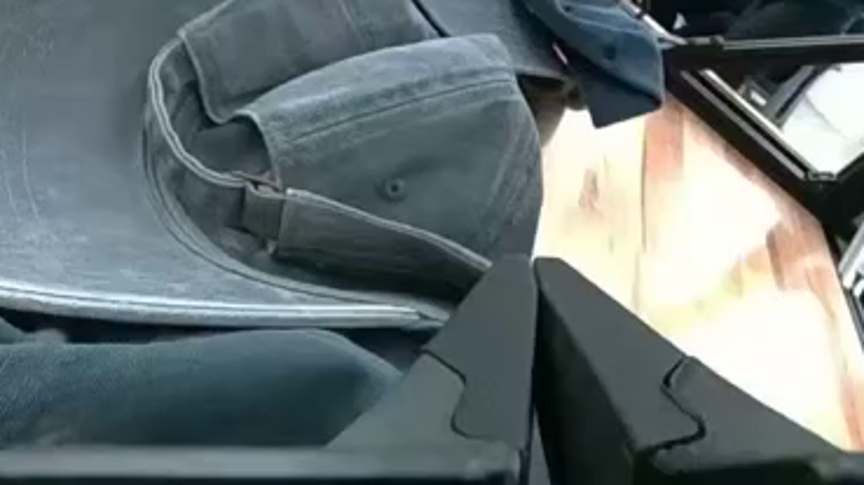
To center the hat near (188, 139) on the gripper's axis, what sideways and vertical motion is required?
Move 10.6cm to the left and 2.3cm down.
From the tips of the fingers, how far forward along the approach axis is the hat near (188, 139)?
Looks like 14.6cm.
